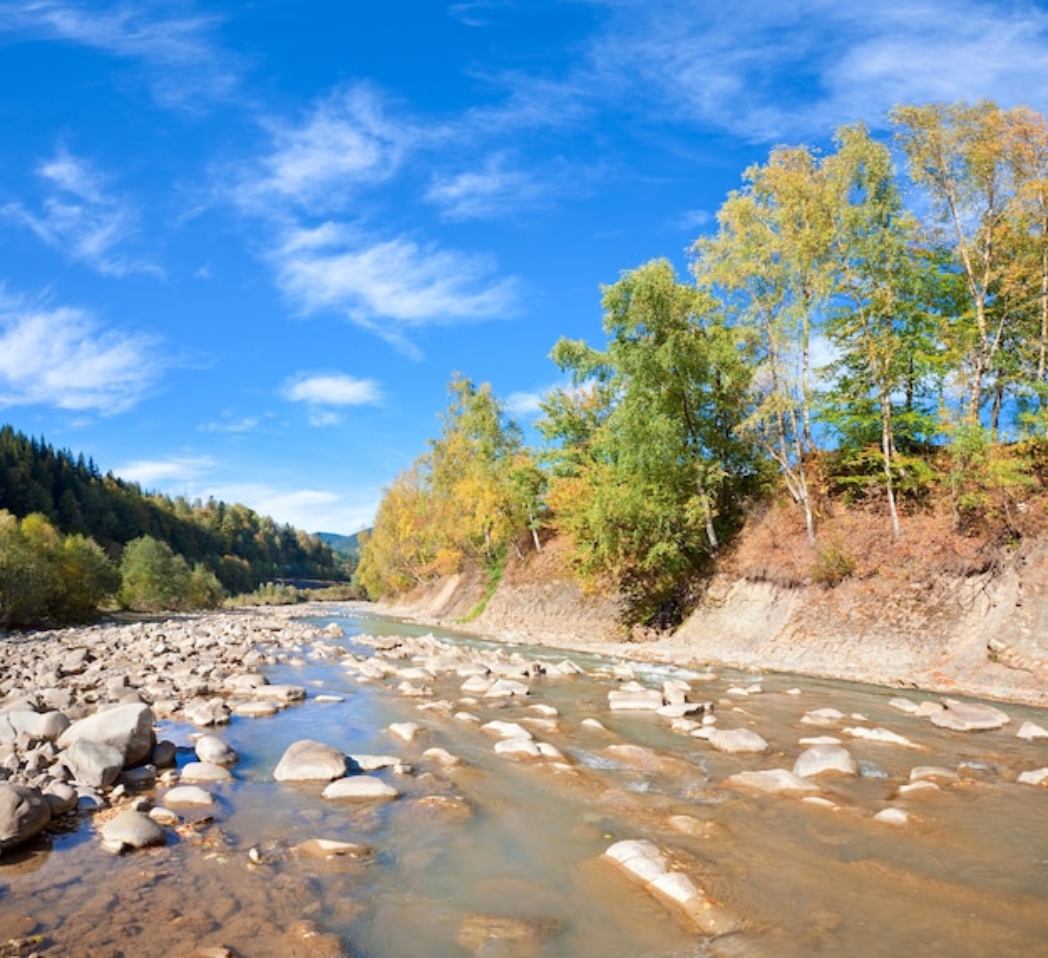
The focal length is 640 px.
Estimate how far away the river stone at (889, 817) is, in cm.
634.0
